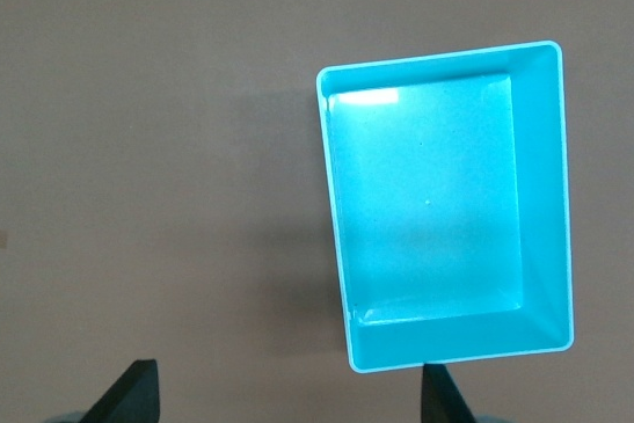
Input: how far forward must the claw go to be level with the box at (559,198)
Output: 30cm
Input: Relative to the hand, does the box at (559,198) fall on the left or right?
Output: right
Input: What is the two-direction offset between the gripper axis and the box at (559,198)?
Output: right: 26cm, up: 4cm
